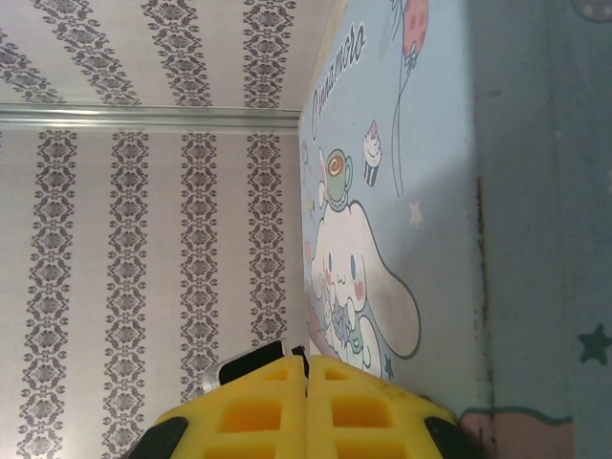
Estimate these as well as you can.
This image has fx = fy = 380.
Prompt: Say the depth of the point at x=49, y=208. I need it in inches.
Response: 27.9 in

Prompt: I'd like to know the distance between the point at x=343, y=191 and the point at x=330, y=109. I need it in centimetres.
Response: 3.5 cm

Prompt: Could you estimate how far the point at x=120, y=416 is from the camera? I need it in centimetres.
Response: 67.2 cm

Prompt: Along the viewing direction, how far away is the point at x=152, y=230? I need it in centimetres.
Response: 73.5 cm

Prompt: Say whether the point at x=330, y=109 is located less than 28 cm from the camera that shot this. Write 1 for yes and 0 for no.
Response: 1

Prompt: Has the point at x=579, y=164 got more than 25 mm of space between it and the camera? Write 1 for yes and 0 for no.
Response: 1

